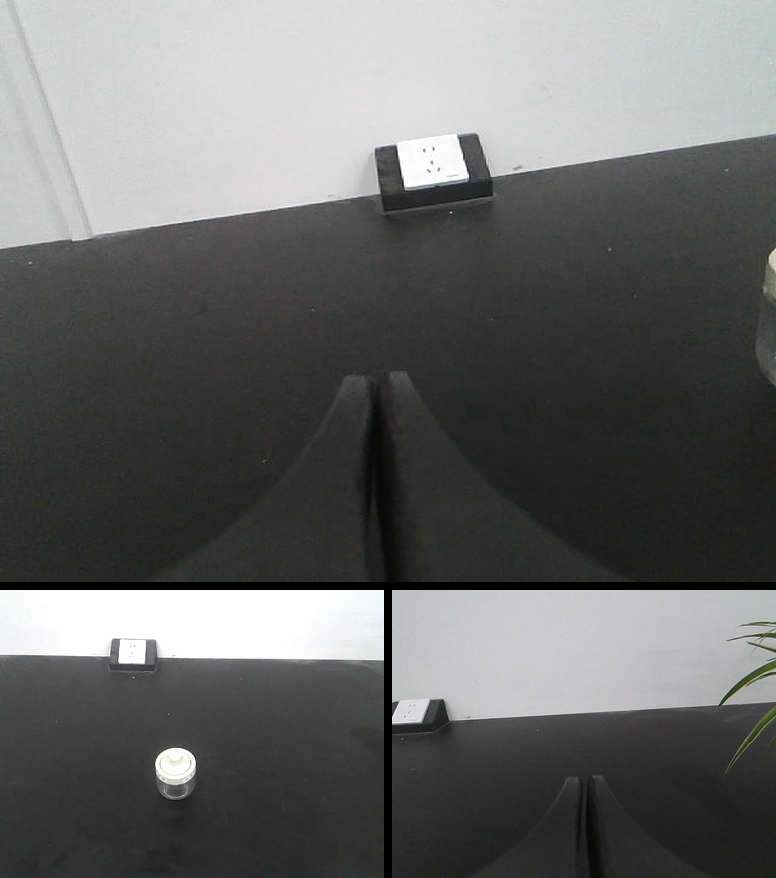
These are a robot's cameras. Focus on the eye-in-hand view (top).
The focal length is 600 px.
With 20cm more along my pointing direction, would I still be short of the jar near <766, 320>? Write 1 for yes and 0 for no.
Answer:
1
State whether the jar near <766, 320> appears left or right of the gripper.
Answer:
right
